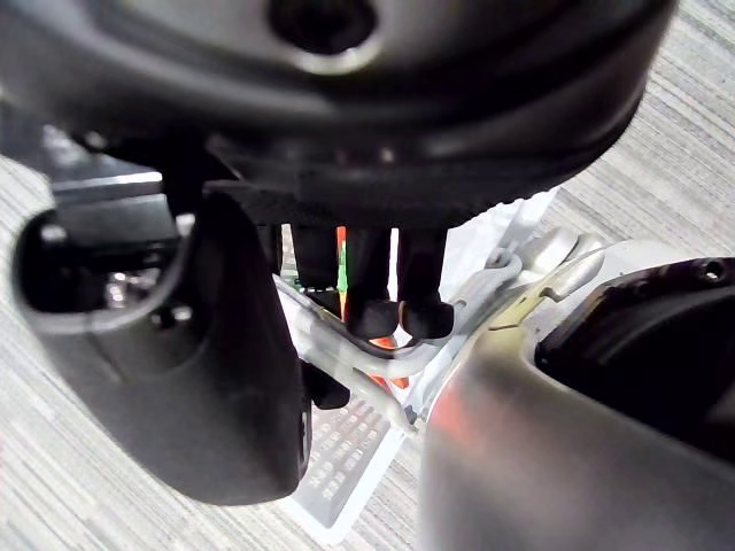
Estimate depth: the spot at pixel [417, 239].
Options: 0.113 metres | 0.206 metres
0.113 metres
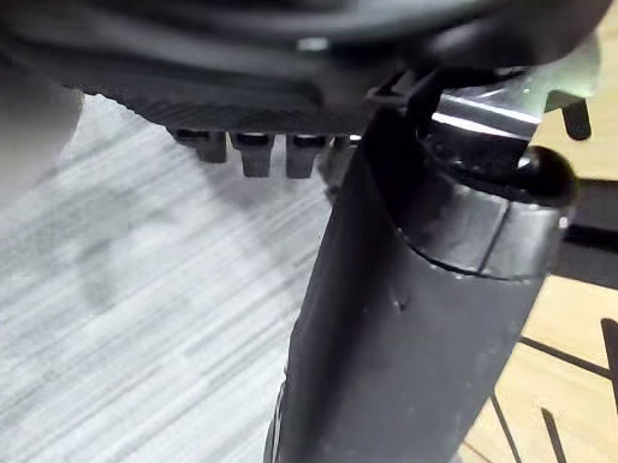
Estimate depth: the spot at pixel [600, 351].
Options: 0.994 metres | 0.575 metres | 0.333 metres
0.333 metres
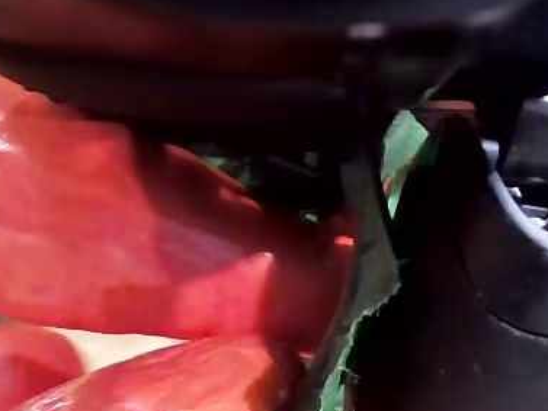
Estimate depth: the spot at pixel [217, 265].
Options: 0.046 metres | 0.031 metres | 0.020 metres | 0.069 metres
0.069 metres
